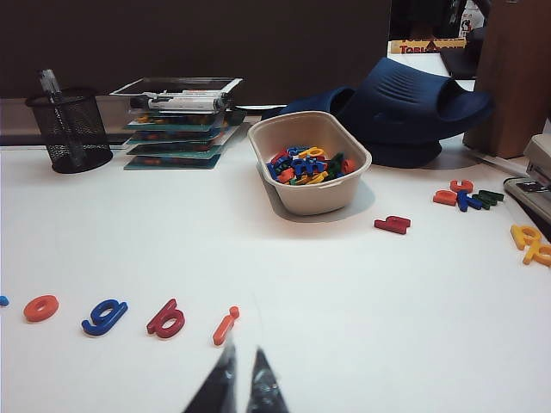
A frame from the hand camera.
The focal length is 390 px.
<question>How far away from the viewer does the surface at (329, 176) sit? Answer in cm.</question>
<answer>43.9 cm</answer>
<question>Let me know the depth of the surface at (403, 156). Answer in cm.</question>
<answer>50.0 cm</answer>
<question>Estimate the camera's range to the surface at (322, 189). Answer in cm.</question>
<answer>38.4 cm</answer>
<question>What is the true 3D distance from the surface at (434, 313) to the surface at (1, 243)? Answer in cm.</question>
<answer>42.6 cm</answer>
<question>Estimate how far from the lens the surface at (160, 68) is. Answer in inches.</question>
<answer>27.1 in</answer>
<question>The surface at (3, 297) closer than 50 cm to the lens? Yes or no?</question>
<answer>Yes</answer>
